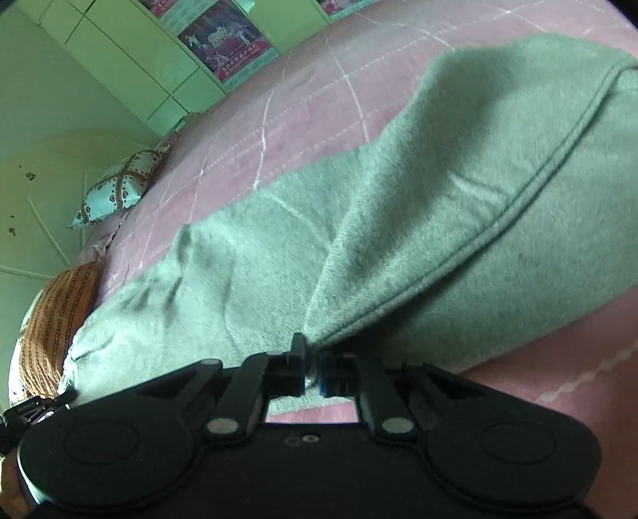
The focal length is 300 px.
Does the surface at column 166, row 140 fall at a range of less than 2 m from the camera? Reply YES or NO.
YES
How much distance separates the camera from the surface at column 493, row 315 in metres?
About 0.105 m
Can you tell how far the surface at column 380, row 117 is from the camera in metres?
About 0.263 m
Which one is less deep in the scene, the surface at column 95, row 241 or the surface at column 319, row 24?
The surface at column 95, row 241
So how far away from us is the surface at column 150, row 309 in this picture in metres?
About 0.314 m
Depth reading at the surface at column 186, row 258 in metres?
About 0.330 m
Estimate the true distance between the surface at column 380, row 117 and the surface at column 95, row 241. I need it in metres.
About 0.954 m
